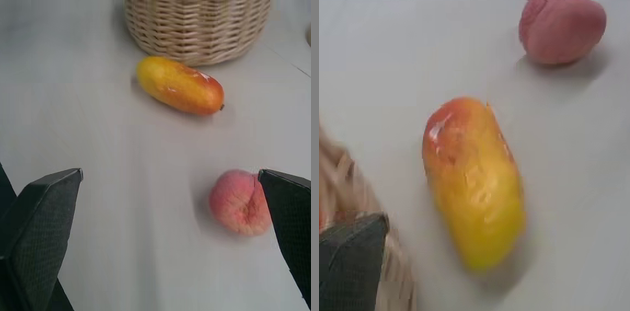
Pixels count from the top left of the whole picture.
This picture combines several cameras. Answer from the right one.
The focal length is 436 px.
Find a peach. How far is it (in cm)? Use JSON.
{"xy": [561, 22], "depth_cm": 30.8}
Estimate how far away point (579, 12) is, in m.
0.304
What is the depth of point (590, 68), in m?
0.336
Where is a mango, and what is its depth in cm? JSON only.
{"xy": [472, 181], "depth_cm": 22.9}
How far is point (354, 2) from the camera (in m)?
0.443
